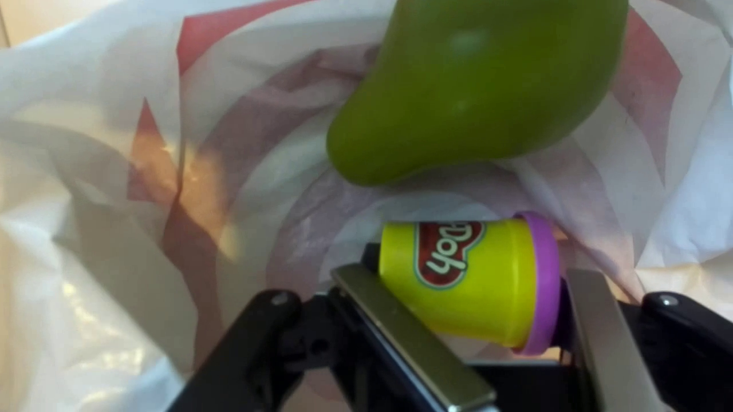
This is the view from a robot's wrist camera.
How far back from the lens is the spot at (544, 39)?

Approx. 105 millimeters

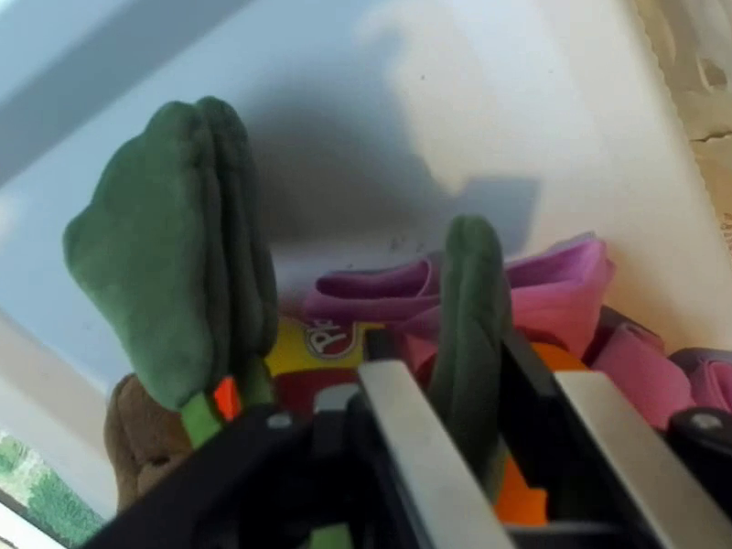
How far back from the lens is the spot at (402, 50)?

Approx. 199 millimeters

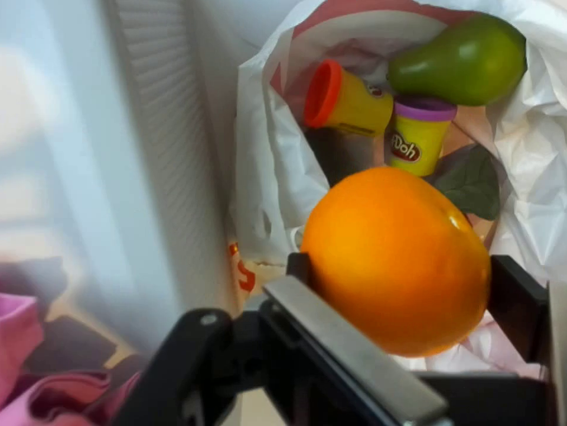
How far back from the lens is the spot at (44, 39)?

Approx. 178 millimeters

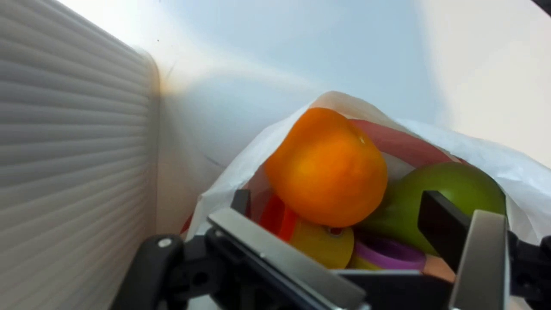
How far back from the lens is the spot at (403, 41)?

Approx. 243 millimeters

